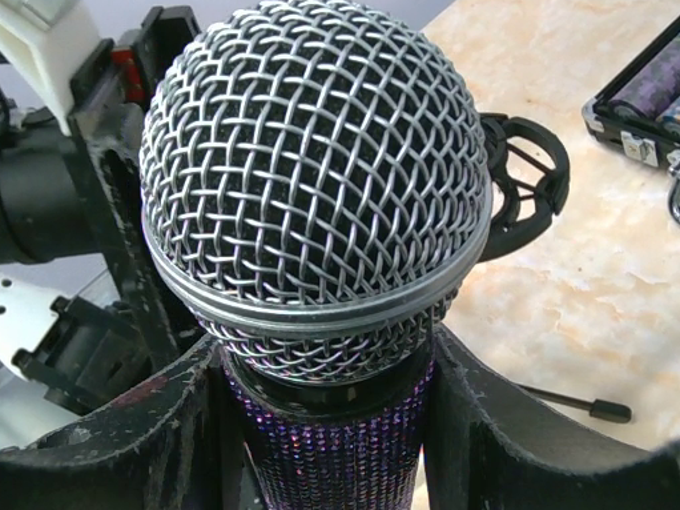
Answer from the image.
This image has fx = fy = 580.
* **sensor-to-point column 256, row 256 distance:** 0.074 m
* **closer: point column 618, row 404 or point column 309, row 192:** point column 309, row 192
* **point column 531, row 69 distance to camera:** 0.567 m
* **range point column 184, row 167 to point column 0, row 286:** 0.423 m
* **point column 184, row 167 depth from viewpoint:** 0.075 m
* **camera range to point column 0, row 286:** 0.429 m
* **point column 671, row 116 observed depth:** 0.386 m
